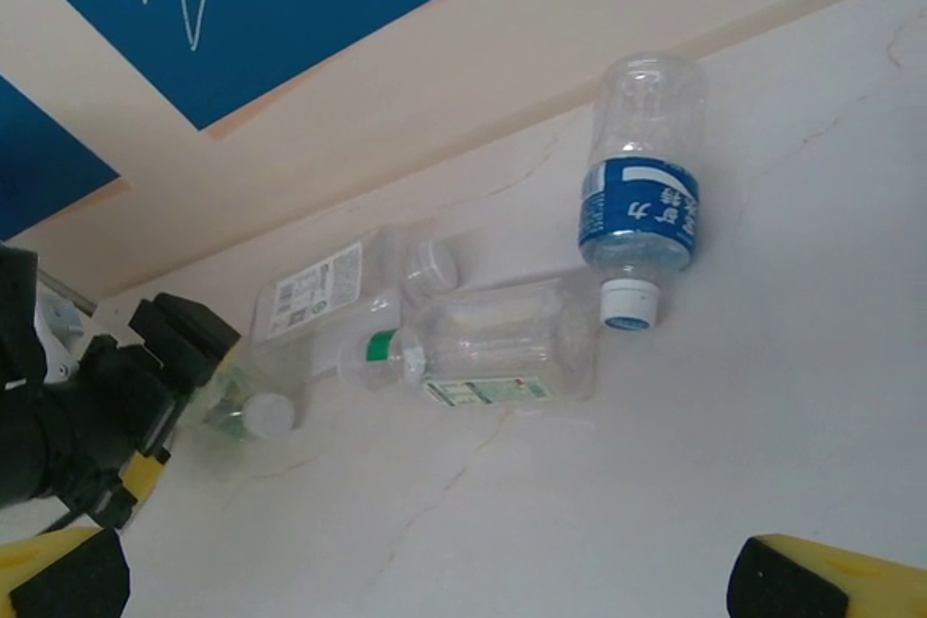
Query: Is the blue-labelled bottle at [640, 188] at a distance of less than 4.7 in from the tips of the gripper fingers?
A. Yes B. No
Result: B
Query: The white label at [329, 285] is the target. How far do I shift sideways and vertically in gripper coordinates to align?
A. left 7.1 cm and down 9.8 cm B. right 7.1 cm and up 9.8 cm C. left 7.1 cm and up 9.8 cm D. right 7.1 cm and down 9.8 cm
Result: A
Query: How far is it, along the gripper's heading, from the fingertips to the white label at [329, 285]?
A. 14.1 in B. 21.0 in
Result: A
